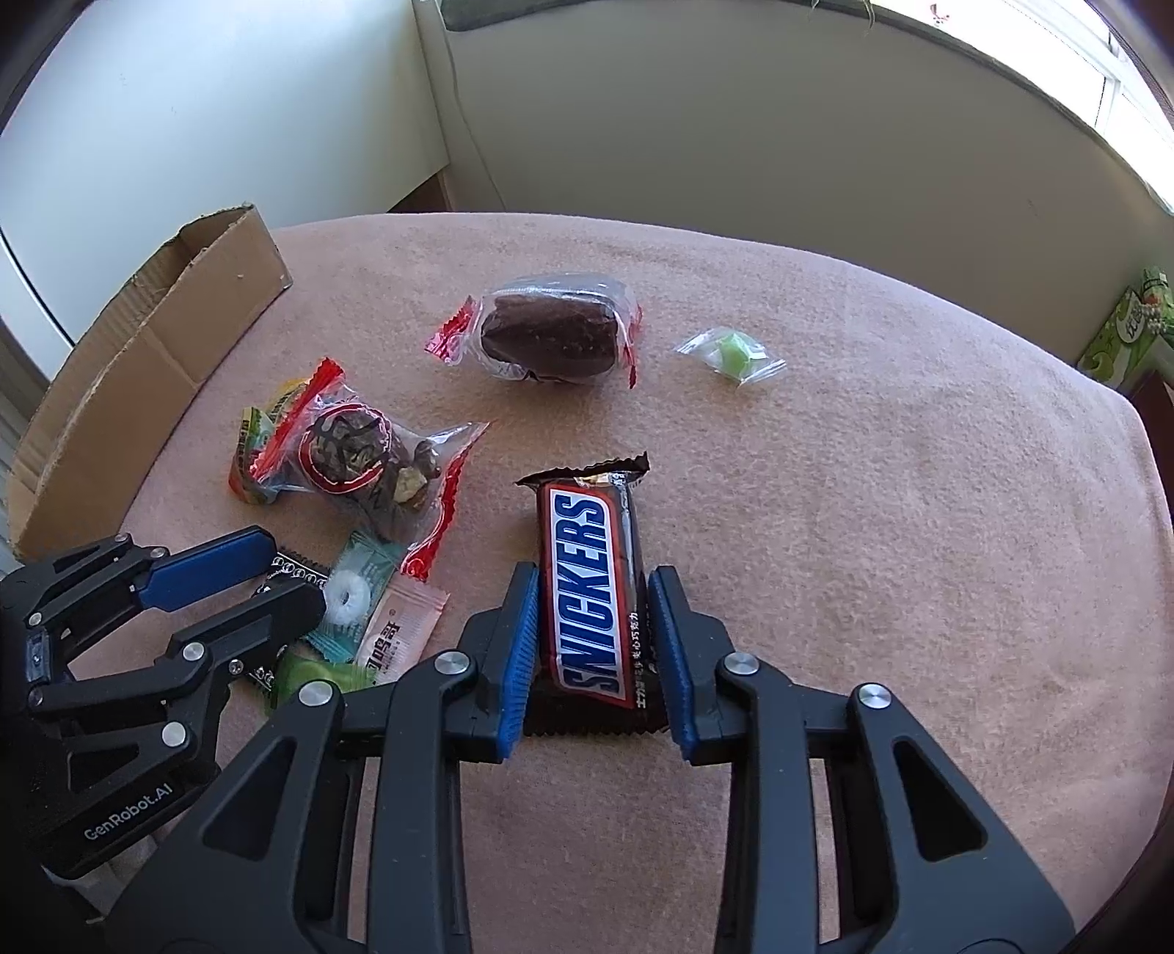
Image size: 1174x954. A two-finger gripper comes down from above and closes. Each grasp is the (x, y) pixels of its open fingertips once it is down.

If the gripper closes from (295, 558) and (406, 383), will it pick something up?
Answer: Yes

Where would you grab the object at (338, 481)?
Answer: [[285, 542], [396, 384]]

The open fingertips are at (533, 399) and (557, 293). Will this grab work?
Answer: Yes

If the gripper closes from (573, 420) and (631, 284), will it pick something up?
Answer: Yes

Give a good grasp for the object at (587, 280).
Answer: [[428, 370], [654, 346]]

